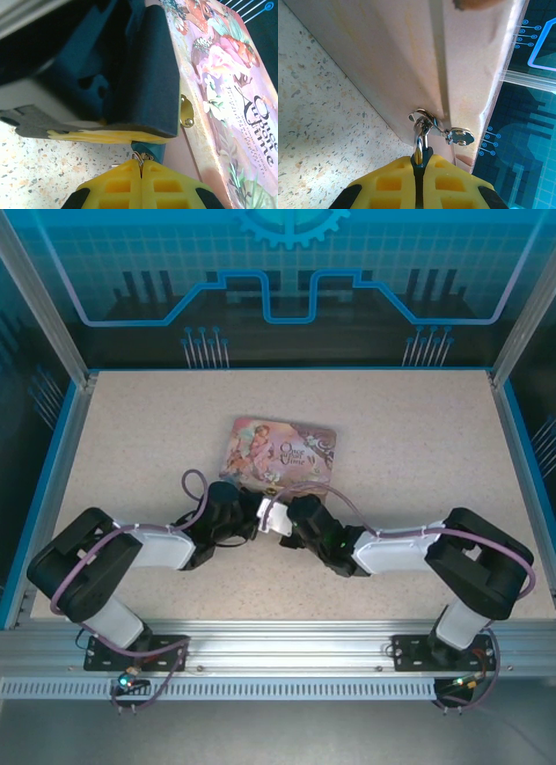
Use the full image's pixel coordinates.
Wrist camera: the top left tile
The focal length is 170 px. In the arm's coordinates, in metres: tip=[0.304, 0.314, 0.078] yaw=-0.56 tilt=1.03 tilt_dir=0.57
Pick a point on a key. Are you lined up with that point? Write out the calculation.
Key: at (138, 156)
Where the gripper would land if lowered straight down: (96, 174)
Offset right in the picture: about -0.004 m
Offset up in the picture: about 0.006 m
Picture right, in the arm's axes = (cos(yaw), sin(yaw)) = (cos(-0.56), sin(-0.56)) = (0.847, -0.531)
Picture up, in the arm's axes = (-sin(yaw), cos(yaw)) = (0.531, 0.847)
Move = offset right * picture right + offset up * picture up = -0.004 * (0.847, -0.531) + 0.006 * (0.531, 0.847) = (0.000, 0.007) m
Goal = tip + move = (0.304, 0.314) + (0.000, 0.007) = (0.304, 0.321) m
Distance to move = sqrt(0.000^2 + 0.007^2) = 0.007 m
Lined up (within 0.02 m)? 0.007 < 0.02, so yes
